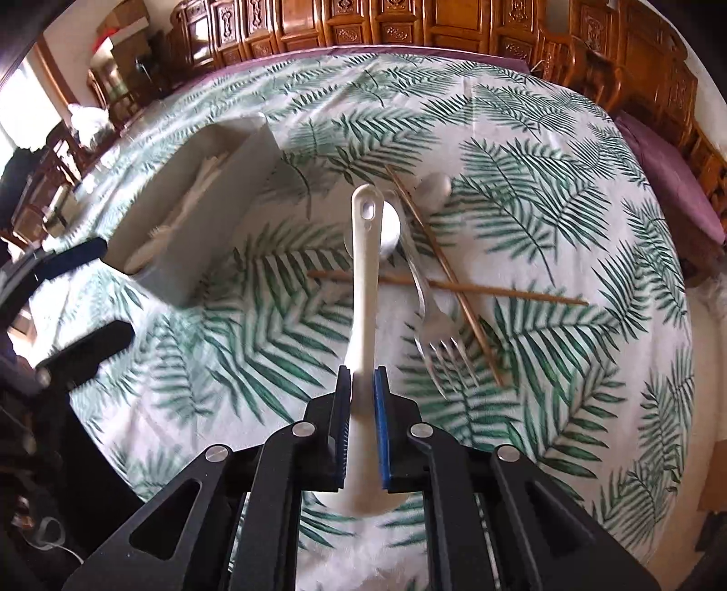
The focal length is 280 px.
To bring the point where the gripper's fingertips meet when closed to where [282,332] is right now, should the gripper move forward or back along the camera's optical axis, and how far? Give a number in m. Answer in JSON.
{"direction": "forward", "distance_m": 0.060}

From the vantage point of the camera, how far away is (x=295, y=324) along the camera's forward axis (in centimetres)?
19.1

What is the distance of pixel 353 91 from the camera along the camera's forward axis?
1.096 ft

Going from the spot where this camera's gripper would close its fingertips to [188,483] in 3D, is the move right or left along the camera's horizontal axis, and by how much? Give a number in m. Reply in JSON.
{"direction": "left", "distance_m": 0.045}

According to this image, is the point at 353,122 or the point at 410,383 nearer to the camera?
the point at 410,383

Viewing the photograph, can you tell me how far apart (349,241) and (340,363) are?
0.094 meters

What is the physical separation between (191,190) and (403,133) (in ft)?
0.823

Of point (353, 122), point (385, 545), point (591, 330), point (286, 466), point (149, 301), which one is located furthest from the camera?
point (353, 122)

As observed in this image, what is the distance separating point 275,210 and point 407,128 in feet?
0.587

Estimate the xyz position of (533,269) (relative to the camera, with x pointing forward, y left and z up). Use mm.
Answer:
(185, -132, 29)

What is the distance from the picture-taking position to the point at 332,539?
12.8cm

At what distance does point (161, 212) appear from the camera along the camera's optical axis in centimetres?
25.1

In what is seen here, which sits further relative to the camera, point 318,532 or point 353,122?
point 353,122

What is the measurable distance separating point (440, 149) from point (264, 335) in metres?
0.245

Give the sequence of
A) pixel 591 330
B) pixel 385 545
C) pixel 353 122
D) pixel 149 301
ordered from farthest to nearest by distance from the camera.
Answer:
pixel 353 122 → pixel 149 301 → pixel 591 330 → pixel 385 545

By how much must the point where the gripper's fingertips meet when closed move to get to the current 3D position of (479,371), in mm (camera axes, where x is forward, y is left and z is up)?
(33, -73, -4)

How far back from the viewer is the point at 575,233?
0.193 metres

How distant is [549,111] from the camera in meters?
0.284

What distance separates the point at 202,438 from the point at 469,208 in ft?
0.908

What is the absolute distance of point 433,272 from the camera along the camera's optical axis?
194 mm

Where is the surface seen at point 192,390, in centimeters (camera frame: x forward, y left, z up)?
(17.9, 12.9, -6.4)

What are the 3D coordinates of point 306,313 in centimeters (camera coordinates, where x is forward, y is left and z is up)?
(19.3, 3.9, -0.4)

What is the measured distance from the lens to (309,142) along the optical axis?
0.281m

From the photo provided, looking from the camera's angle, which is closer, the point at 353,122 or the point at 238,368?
the point at 238,368

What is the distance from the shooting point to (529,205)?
0.690ft

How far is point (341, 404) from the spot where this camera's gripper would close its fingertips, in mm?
37

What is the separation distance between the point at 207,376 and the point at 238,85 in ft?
2.142
